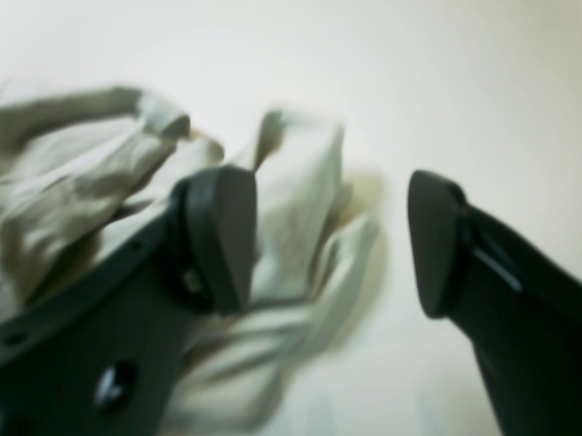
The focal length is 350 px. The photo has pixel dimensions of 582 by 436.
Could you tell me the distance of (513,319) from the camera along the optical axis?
64 mm

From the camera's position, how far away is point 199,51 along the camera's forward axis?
1.043 ft

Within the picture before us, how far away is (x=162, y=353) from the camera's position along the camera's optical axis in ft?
0.268

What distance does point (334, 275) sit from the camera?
0.754 ft

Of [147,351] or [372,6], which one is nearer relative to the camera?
[147,351]

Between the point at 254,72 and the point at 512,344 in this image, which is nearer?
the point at 512,344

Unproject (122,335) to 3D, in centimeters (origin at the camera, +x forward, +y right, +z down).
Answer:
(7.0, -3.1, 2.2)

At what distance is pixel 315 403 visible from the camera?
0.681 ft

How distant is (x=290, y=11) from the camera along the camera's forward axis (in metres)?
0.323

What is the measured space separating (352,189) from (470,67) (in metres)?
0.149

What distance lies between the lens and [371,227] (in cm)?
24.0

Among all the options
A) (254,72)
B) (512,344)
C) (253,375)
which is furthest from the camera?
(254,72)

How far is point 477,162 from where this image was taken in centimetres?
24.7

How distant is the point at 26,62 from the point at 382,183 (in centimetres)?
33.2

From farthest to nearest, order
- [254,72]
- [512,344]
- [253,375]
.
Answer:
[254,72], [253,375], [512,344]

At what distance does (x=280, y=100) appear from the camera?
288 mm

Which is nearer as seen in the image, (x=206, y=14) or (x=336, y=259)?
(x=336, y=259)

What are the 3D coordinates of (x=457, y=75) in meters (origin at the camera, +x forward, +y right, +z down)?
(0.276, 0.136, -0.117)

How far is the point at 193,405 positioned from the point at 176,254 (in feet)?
0.553

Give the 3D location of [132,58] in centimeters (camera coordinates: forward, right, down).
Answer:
(32.5, -13.6, -13.9)

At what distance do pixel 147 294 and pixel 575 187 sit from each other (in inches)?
11.07

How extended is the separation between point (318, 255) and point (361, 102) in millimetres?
131

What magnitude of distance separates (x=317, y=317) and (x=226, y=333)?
5.7 cm
